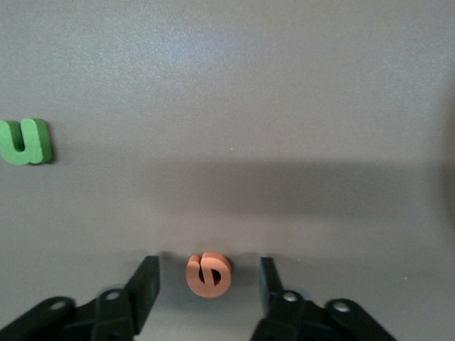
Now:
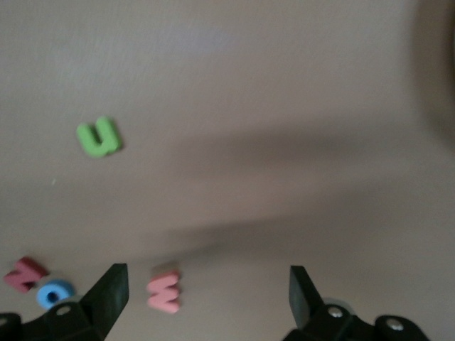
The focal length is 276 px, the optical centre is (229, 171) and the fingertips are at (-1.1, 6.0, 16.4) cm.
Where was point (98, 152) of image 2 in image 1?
[15, 160]
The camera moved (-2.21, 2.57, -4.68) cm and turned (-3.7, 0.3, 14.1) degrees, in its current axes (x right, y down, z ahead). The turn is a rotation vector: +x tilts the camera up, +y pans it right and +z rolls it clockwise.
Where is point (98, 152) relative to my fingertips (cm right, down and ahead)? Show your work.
Match in image 1: (15, 160)
Lens distortion: small
Without the rotation = (15, 160) rotated by (3.7, -0.3, -14.1) degrees = (15, 195)
Shift in x = 15 − 98 = -83 px
Pixels from centre = 15 − 229 = -214 px
Depth = (focal length × move right − pixels from centre × move ahead) ÷ shift = (276 × (-2.21) − (-214) × (-4.68)) ÷ (-83) = (-609.96 − 1001.52) ÷ (-83) = -1611.48 ÷ (-83) = 19.4 cm
Right of the camera = (x − centre x) × depth ÷ focal length = (98 − 229) × 19.4 ÷ 276 = -9.2 cm
Down from the camera = (y − centre y) × depth ÷ focal length = (152 − 171) × 19.4 ÷ 276 = -1.3 cm
From the fingertips = (right, down, depth) − fingertips = (-9.2, -1.3, 19.4) − (-1.1, 6.0, 16.4) = (-8.1, -7.3, 3.0) cm
Between the fingers? no
